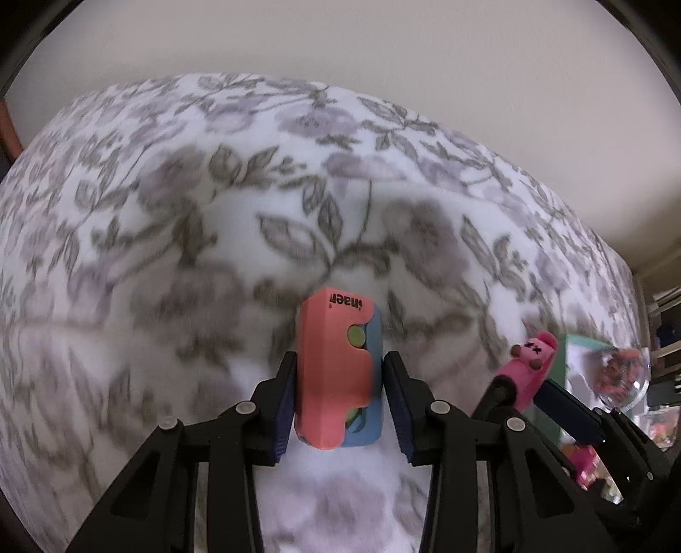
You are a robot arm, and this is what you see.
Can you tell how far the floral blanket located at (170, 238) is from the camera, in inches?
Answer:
Estimated at 5.6 in.
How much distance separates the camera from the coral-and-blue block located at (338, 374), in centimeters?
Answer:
It's about 10.3 cm away.
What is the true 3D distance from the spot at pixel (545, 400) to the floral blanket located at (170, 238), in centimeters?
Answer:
My estimate is 25.6 cm.
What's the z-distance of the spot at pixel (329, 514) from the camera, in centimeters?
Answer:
Estimated at 10.6 cm.
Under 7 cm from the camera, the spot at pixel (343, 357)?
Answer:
Nope
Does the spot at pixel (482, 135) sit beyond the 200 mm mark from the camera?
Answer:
Yep
